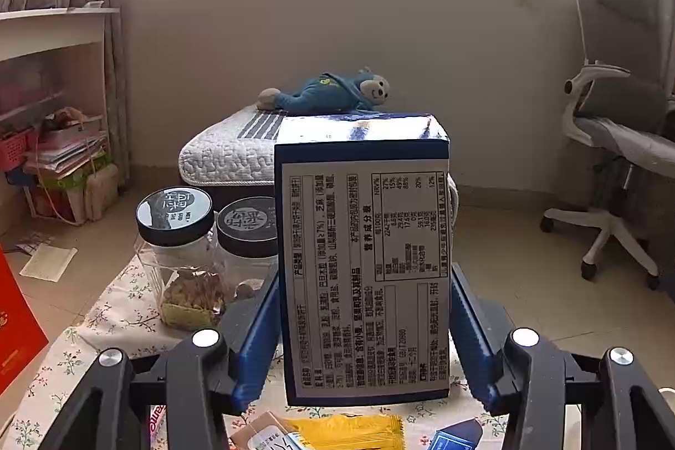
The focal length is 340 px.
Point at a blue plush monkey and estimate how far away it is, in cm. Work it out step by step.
Position in the image: (324, 95)
Endpoints: (259, 97), (389, 89)
Size in the image = √((389 - 259)² + (97 - 89)²) = 130 px
True size ≈ 36.3 cm
Distance = focal length · true size / size in the image = 340 · 36.3 / 130 = 94.9 cm
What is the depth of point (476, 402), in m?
0.324
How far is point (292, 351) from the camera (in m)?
0.100
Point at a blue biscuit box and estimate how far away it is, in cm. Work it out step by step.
Position in the image: (361, 184)
Endpoints: (279, 262), (450, 257)
Size in the image = √((450 - 279)² + (262 - 257)²) = 171 px
True size ≈ 5.4 cm
Distance = focal length · true size / size in the image = 340 · 5.4 / 171 = 10.7 cm
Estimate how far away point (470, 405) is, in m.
0.319
